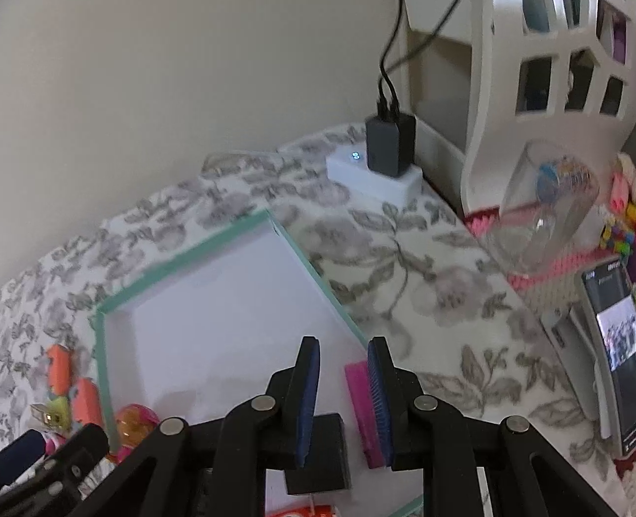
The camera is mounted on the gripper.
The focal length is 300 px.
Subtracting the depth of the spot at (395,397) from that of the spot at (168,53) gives 26.7 centimeters.
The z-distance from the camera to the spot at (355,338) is 23.3 centimeters.
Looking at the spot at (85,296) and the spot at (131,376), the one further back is the spot at (85,296).
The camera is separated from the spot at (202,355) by 24.9 centimeters.
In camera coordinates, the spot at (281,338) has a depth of 24.8 centimeters.
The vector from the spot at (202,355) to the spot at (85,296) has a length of 24.2 centimeters.
